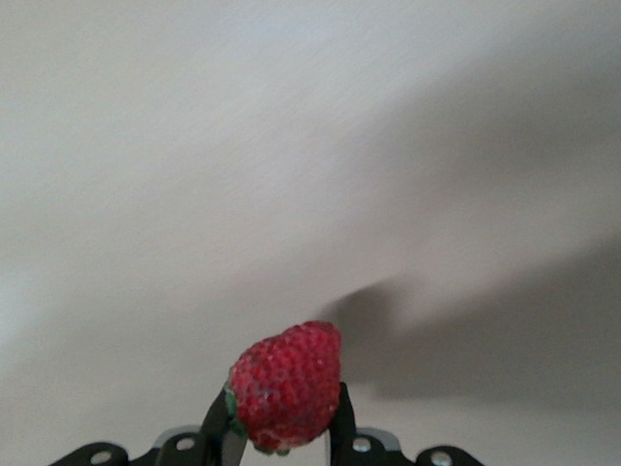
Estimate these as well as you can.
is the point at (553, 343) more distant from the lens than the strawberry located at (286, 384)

Yes

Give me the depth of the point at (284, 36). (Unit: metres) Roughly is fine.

0.15 metres

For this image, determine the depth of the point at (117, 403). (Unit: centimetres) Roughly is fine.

22 centimetres

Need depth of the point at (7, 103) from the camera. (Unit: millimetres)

192 millimetres

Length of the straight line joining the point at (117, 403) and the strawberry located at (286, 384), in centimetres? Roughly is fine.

13 centimetres

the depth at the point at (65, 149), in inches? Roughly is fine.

7 inches

